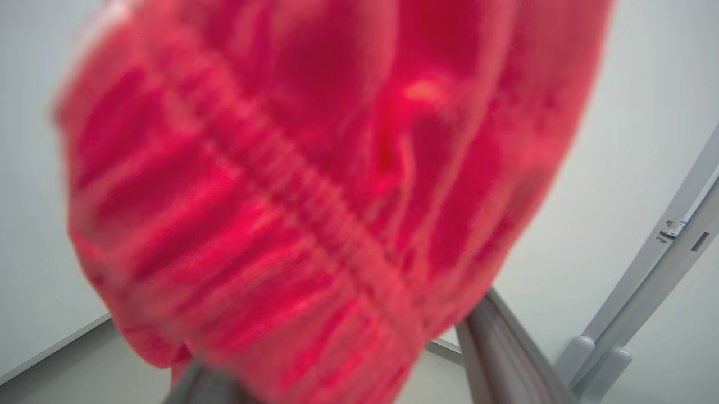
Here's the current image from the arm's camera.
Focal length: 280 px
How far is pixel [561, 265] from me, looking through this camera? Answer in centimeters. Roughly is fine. 51 cm or so.
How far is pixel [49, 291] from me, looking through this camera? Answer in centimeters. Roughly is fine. 49 cm or so.
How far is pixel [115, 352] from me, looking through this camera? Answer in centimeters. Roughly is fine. 60 cm or so.
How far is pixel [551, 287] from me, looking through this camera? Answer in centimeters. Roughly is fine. 53 cm or so.
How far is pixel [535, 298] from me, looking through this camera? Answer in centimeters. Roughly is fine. 55 cm or so.
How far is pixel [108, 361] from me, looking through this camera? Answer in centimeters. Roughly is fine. 58 cm or so.
